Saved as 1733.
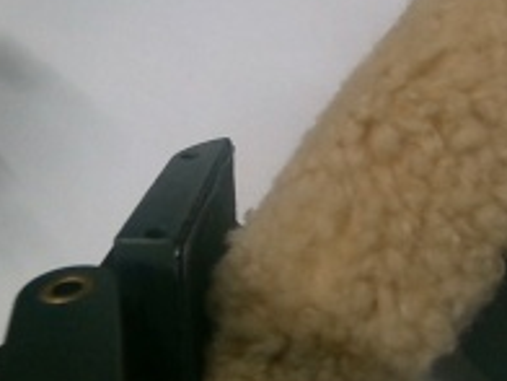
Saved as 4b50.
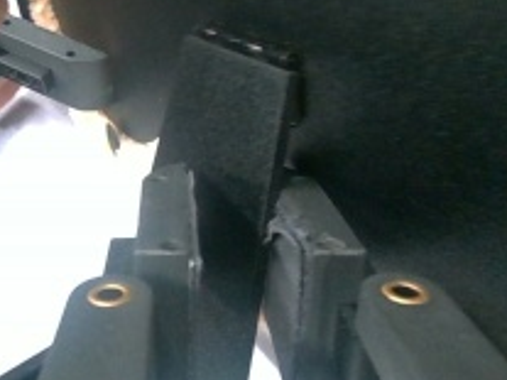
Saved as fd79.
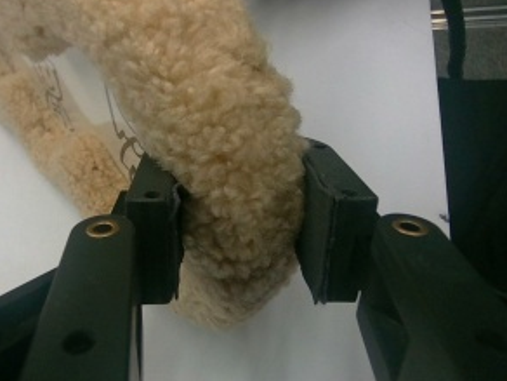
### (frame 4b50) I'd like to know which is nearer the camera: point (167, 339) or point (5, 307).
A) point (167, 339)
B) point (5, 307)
A

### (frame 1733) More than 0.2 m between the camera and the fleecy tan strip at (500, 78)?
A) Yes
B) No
B

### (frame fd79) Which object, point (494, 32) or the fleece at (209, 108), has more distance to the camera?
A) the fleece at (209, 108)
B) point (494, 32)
B

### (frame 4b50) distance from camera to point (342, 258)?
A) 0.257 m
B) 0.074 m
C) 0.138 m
B

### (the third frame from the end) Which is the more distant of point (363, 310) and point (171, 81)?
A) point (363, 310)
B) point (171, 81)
B

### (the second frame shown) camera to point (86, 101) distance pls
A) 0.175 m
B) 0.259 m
A

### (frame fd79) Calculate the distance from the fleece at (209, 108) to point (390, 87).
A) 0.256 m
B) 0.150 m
B

